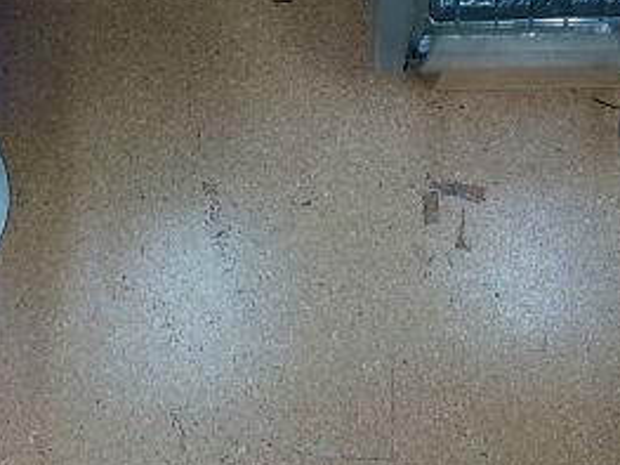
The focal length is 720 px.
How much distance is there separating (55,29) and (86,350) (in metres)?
0.234

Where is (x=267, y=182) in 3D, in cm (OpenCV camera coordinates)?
(-3.1, -3.6, 52.2)

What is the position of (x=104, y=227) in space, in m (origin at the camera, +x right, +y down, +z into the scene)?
(-0.149, -0.003, 0.529)

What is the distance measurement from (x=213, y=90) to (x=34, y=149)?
0.138 metres

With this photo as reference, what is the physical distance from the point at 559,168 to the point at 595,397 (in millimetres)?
163

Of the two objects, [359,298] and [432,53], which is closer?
[432,53]

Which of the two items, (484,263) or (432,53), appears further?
(484,263)

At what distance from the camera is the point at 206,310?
20.65 inches

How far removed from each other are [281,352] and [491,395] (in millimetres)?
152

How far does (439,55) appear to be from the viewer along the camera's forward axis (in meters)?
0.424

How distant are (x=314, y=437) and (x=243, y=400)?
0.189 feet

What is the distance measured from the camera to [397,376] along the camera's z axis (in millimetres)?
516

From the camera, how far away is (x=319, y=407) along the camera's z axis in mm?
519

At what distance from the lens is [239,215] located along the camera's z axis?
0.523 metres

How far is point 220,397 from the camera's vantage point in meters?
0.523

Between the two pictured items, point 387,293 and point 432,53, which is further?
point 387,293

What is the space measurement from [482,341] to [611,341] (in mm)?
90

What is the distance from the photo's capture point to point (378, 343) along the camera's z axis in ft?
1.695

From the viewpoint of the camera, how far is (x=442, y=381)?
0.514 metres

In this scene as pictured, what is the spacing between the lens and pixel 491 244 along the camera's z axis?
20.14 inches

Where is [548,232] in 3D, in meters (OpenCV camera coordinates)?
(0.169, 0.000, 0.509)
